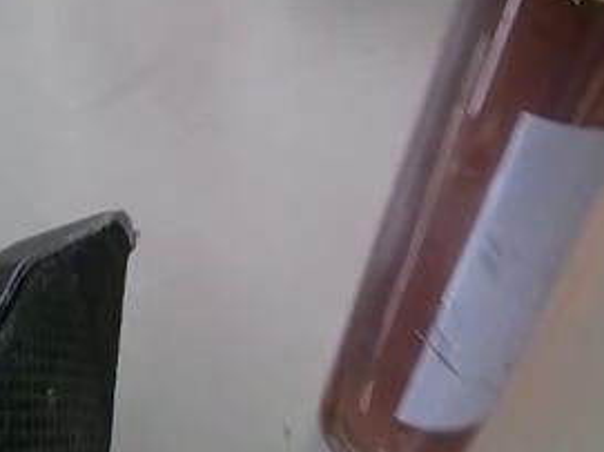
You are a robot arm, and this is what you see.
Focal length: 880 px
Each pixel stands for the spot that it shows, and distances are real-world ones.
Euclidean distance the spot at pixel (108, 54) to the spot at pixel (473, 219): 9.9 cm
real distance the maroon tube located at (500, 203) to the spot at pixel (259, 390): 8.9 cm
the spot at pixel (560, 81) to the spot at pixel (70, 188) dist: 13.0 cm
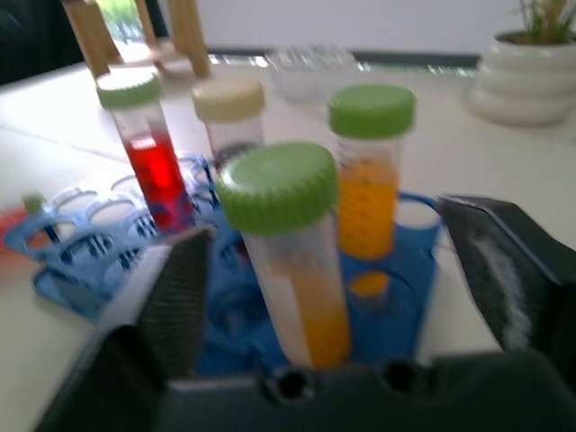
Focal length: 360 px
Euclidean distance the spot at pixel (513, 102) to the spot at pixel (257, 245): 36.6 cm
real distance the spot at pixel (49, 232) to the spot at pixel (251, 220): 18.2 cm
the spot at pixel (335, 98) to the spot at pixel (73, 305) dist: 19.4 cm
